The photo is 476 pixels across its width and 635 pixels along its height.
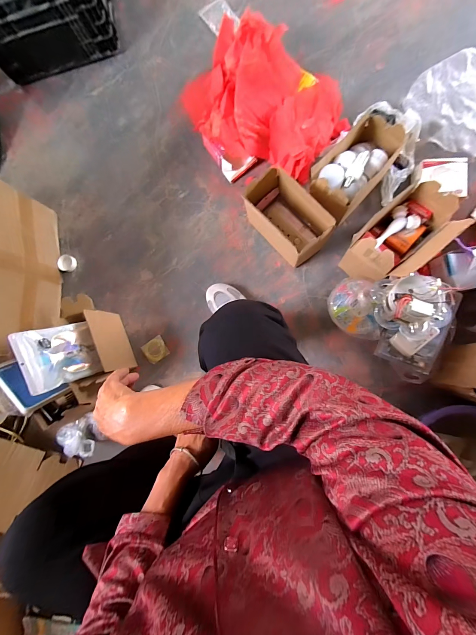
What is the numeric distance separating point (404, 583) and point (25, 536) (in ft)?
1.602

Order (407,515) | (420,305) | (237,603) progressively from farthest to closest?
(420,305) → (237,603) → (407,515)

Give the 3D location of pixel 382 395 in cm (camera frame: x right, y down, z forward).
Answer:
(37.8, 20.3, 69.2)

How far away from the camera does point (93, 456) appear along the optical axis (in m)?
0.683

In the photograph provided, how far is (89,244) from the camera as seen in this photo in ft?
2.821

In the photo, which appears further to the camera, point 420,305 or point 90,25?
point 90,25

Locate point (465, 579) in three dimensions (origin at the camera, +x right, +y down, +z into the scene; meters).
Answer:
(0.104, 0.120, 0.121)

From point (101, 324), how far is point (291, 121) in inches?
29.58

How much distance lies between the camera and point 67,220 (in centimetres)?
89.0

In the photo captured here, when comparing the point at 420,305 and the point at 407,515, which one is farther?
the point at 420,305

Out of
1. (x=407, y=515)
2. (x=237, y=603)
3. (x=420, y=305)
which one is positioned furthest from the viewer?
(x=420, y=305)

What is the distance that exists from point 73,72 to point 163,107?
41.1 centimetres

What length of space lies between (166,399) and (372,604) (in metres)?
0.218

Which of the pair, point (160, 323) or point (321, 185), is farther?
point (160, 323)

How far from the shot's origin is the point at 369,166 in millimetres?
622

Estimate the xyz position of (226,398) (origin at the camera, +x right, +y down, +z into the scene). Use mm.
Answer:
(-11, 80, 264)

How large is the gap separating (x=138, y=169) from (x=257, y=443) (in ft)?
2.998

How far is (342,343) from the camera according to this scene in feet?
2.397

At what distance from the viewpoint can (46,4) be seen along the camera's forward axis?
806 millimetres

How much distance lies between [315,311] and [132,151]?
781 mm

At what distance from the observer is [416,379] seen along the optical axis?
0.660 meters

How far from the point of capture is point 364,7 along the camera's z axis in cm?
80.6

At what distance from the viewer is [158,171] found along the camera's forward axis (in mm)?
855
